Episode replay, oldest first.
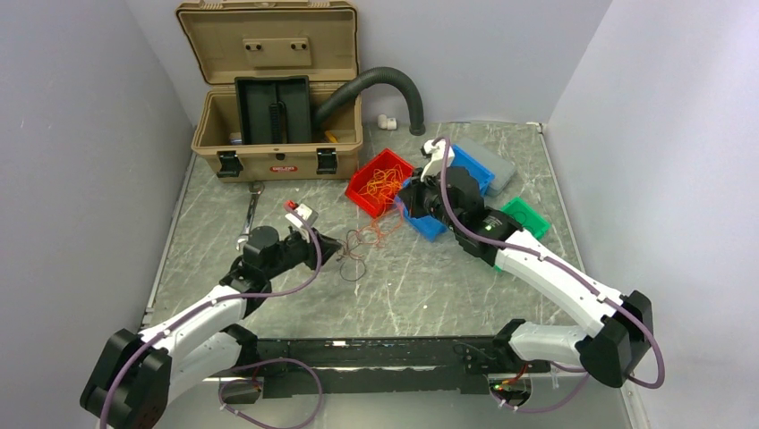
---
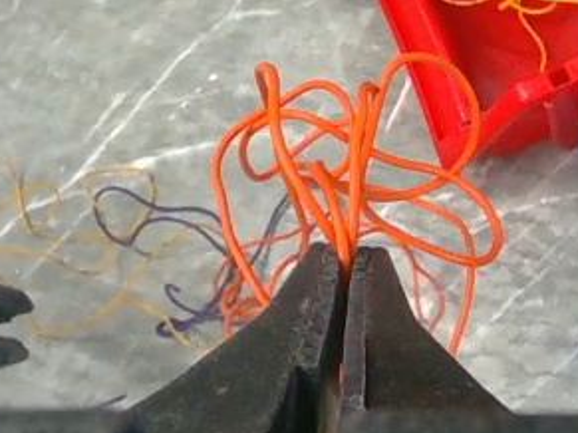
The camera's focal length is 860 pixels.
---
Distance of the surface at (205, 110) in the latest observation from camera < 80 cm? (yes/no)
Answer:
yes
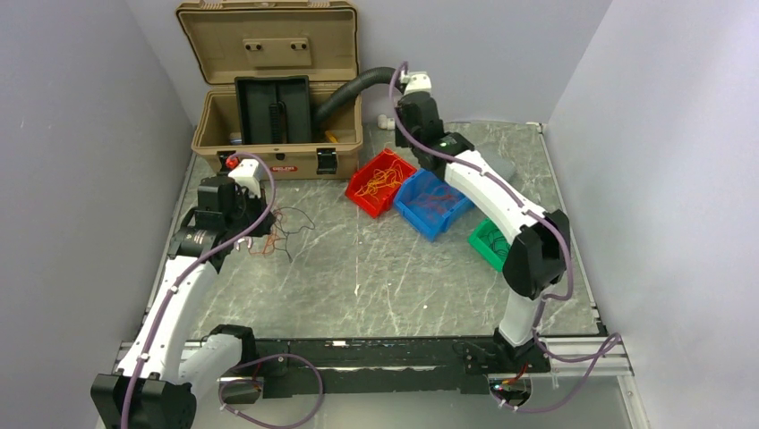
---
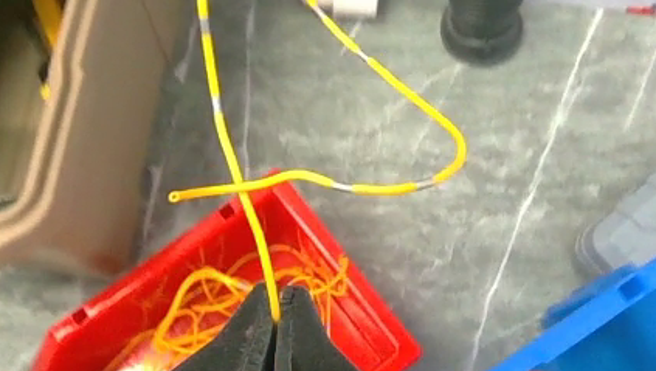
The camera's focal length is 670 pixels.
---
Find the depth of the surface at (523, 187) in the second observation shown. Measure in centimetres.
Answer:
38.6 cm
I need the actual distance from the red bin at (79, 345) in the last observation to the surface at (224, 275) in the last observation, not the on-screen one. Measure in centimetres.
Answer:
8.3 cm
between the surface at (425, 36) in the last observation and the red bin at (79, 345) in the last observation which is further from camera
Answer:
the surface at (425, 36) in the last observation
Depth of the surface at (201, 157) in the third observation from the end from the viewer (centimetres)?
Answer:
44.8 cm
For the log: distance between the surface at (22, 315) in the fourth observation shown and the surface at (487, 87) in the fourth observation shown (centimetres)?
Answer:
33.0 cm
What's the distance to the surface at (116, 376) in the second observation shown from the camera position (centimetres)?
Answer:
43.4 cm
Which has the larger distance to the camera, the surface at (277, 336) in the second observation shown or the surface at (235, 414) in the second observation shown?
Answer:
the surface at (277, 336) in the second observation shown
